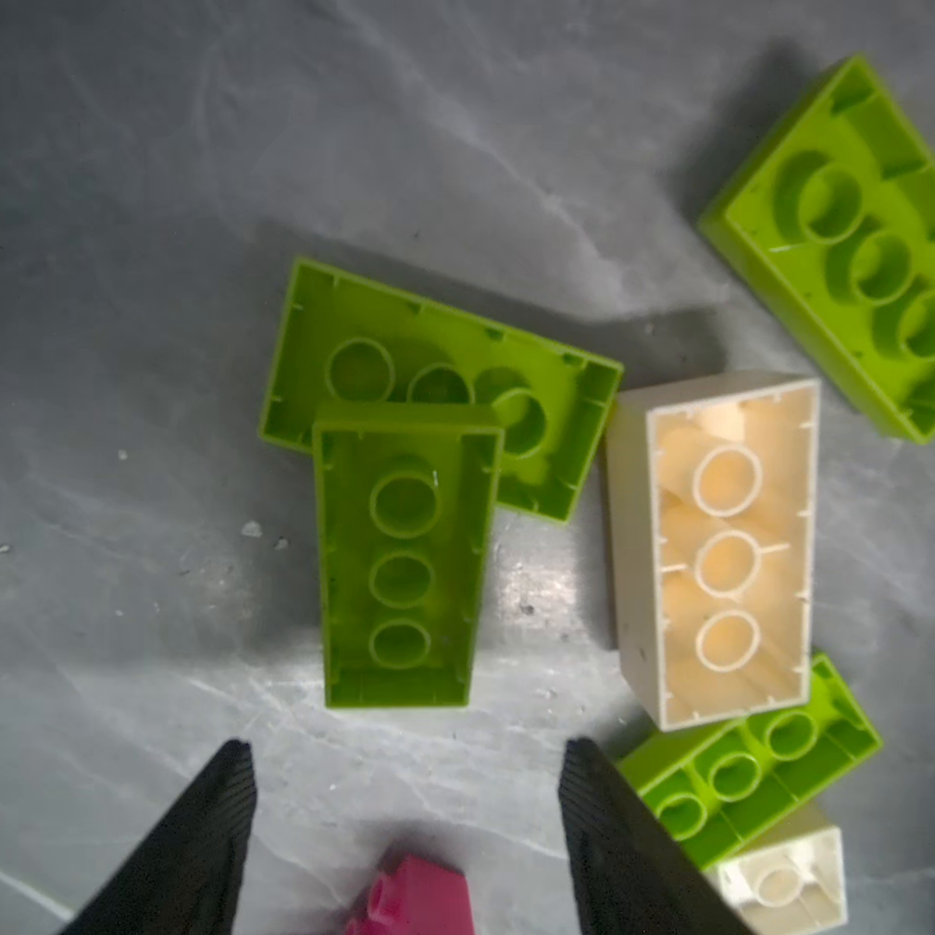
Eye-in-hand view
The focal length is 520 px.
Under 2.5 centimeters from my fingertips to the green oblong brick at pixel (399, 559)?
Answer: No.
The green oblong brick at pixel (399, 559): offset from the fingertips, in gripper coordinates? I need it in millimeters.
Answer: Left: 2 millimeters; up: 26 millimeters; forward: 25 millimeters.
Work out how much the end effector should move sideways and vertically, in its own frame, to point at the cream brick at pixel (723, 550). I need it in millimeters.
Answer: Right: 62 millimeters; up: 28 millimeters.
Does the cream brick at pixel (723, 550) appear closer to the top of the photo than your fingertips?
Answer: Yes.
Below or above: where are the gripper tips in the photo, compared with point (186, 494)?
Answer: Below.
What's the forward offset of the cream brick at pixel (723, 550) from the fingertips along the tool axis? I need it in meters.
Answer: About 0.023 meters.
